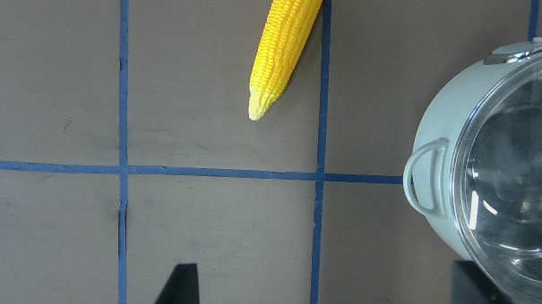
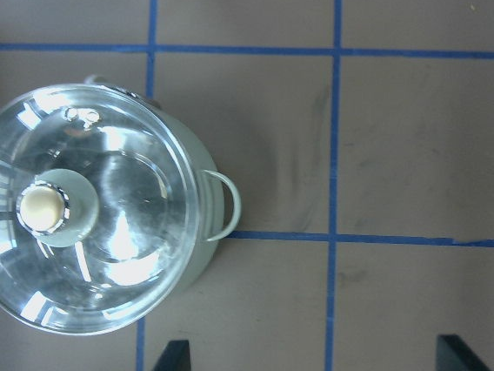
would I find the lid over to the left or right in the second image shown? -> Left
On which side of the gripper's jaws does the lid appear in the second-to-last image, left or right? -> Right
